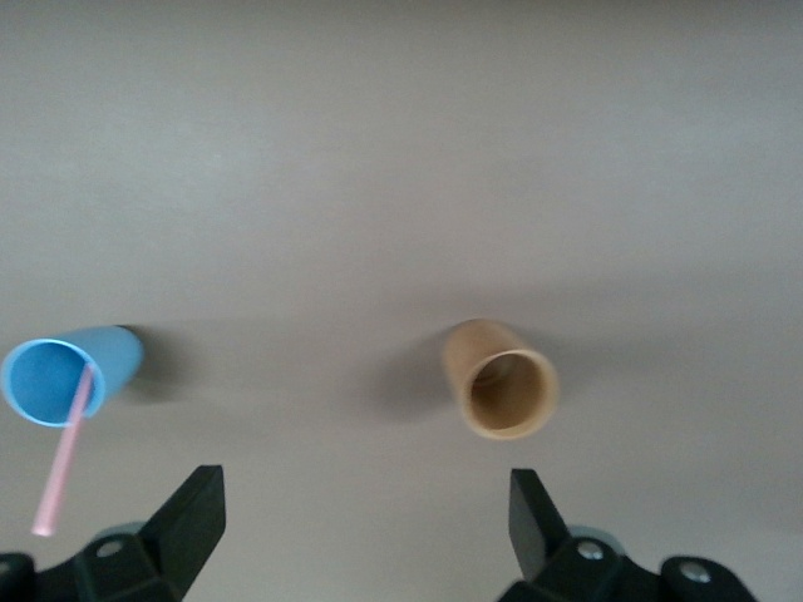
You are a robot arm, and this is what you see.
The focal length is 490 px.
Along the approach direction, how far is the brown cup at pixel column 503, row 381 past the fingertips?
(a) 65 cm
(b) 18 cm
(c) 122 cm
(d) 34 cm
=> d
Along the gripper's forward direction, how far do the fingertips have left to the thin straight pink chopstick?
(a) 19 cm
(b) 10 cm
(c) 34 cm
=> a
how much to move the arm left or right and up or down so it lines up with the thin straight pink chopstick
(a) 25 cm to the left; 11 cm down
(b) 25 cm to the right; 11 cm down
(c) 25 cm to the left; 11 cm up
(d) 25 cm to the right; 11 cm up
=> a
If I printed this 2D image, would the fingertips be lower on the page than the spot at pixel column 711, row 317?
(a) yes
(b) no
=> a
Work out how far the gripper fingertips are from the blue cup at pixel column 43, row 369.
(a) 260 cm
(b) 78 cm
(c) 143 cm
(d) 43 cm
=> d
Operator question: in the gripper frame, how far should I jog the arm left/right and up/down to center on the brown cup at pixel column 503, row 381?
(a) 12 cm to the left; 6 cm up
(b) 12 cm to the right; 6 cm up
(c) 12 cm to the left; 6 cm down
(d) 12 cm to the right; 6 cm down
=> d
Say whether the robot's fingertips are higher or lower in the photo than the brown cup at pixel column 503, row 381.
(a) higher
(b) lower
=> b
